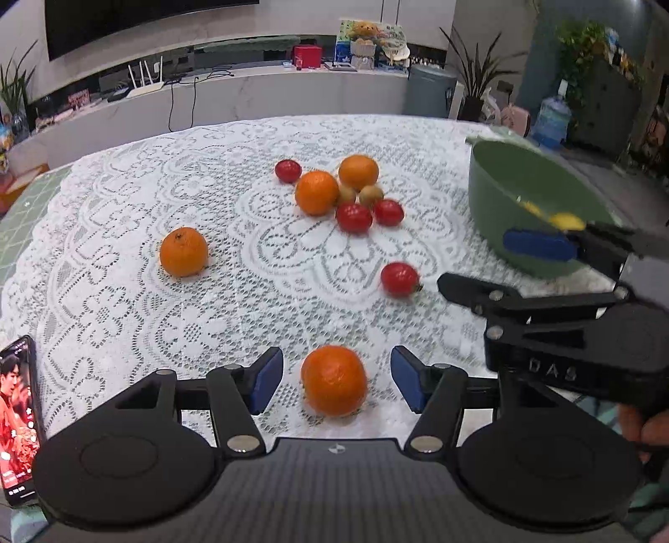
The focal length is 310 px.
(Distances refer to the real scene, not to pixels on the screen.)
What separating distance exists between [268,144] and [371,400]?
1.309ft

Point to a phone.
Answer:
[17,418]

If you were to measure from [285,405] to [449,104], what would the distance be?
165.7 centimetres

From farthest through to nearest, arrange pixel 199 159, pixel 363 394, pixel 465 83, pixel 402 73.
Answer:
pixel 465 83 → pixel 402 73 → pixel 199 159 → pixel 363 394

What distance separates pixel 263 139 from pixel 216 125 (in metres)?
0.130

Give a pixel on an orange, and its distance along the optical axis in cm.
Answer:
[333, 380], 16.7 cm

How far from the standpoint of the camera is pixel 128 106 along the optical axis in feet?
3.654

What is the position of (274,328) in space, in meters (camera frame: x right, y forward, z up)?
(-0.047, 0.232, -0.037)

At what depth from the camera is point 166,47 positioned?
1136 mm

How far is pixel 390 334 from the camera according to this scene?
0.235 meters

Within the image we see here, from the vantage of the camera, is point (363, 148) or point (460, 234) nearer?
point (460, 234)

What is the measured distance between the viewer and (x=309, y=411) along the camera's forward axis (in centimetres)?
19.2

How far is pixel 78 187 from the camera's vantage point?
14.27 inches

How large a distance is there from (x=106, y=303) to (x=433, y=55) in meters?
2.153

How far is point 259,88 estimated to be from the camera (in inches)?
51.08

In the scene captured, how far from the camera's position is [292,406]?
0.193 meters

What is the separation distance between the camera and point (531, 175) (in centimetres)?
35.1

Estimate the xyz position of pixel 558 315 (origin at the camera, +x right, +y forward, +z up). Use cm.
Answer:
(9.5, 10.8, -1.6)

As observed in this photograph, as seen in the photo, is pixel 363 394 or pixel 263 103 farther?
pixel 263 103
